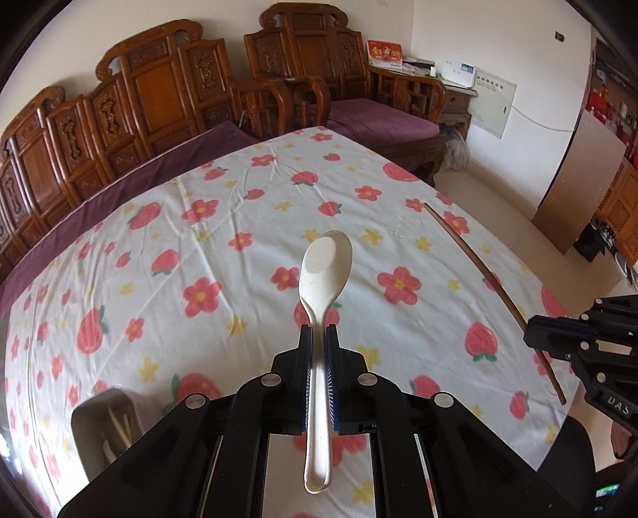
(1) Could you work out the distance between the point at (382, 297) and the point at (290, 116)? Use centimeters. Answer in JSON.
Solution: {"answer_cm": 58.0}
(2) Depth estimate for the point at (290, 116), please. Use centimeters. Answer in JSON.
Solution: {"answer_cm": 58.7}
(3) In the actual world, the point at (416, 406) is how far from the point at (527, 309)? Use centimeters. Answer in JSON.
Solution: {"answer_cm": 32.0}
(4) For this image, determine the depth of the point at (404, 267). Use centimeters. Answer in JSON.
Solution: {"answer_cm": 29.9}
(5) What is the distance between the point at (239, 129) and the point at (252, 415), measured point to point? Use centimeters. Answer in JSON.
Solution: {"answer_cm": 104.7}
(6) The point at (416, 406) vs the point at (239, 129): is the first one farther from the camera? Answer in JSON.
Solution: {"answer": false}
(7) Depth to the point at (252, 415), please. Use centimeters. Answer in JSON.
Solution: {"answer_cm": 6.1}
